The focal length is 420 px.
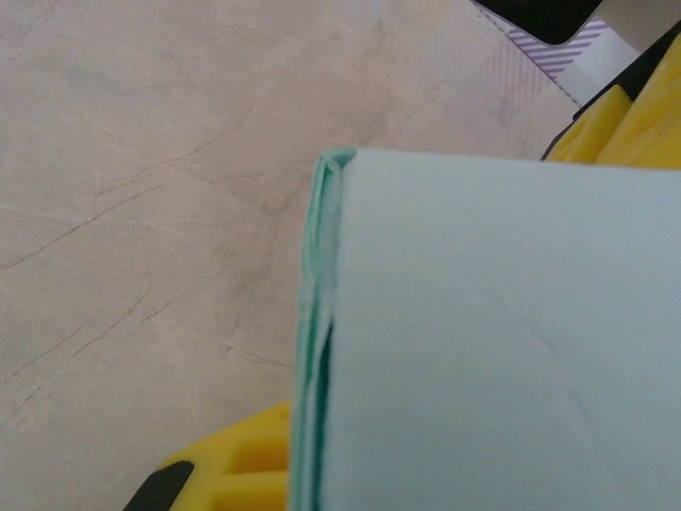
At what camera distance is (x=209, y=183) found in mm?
163

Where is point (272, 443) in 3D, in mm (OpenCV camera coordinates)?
(-10, 32, 70)

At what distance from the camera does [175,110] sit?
0.17 metres

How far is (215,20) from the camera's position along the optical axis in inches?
8.82

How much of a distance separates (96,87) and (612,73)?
0.58 meters

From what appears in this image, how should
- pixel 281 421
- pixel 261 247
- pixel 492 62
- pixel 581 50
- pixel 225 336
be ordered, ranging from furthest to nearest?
pixel 581 50, pixel 492 62, pixel 261 247, pixel 225 336, pixel 281 421

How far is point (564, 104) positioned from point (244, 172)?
1.410 ft

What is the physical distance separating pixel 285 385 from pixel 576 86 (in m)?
0.58

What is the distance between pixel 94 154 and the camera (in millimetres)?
145

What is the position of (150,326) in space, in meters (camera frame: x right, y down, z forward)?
(-0.055, 0.021, 0.124)

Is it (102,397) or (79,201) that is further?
(79,201)

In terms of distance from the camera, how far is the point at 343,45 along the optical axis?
280mm

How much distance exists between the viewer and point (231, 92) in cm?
19.9

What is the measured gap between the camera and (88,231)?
130 mm

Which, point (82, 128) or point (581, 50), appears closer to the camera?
point (82, 128)

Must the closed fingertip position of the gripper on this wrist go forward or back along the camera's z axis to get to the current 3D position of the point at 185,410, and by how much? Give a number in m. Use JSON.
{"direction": "forward", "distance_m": 0.024}

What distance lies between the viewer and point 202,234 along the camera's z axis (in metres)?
0.15

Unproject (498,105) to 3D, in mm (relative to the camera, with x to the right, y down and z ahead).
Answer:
(142, -131, 359)

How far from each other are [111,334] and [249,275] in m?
0.05

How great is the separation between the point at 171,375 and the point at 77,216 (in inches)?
2.33

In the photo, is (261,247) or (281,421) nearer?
(281,421)

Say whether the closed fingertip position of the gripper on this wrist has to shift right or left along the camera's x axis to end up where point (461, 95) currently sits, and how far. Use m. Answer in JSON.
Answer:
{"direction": "right", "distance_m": 0.100}

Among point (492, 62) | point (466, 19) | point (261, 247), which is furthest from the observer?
point (466, 19)

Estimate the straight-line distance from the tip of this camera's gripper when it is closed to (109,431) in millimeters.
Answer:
60

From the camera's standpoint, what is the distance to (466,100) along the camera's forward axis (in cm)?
33.1

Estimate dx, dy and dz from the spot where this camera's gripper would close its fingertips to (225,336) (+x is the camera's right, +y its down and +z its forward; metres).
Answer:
(-0.036, -0.010, 0.041)
